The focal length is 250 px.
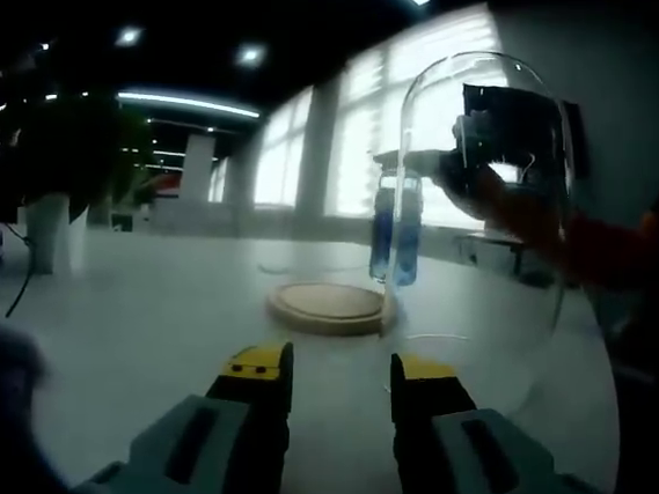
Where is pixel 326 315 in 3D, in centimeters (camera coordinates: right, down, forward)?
(-0.5, 7.7, 27.1)

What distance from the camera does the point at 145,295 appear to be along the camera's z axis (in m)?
0.28

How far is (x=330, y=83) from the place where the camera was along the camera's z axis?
2.57 meters

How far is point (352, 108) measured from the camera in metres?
2.21

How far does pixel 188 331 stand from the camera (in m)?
0.21

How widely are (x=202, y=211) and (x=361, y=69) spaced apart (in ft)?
7.32

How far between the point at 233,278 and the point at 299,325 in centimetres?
24.0

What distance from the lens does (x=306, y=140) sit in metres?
2.90

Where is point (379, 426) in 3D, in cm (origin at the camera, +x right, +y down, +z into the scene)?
(2.8, 11.3, 12.2)

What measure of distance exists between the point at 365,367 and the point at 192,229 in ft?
3.59

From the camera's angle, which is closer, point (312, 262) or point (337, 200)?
point (312, 262)

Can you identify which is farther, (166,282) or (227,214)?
(227,214)

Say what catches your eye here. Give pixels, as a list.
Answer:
- orange sleeve (587, 252)
- tall glass dome cover (519, 300)
- white table (136, 322)
- Mizone bottle (393, 238)

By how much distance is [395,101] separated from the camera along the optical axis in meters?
1.76

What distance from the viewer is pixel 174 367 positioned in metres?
0.15

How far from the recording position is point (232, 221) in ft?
3.71

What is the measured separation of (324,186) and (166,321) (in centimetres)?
236.6
